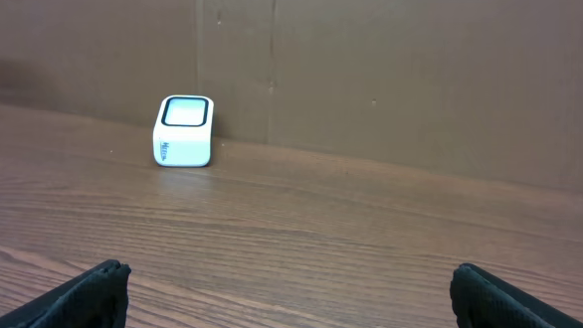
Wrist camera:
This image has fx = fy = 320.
Comparing the point at (x=402, y=84) with the point at (x=468, y=270), the object at greater depth is the point at (x=402, y=84).
Between the point at (x=71, y=62) and the point at (x=406, y=44), the distance is 67.2 cm.
The actual distance between the point at (x=85, y=229) and the point at (x=468, y=270) is close to 41.8 cm.
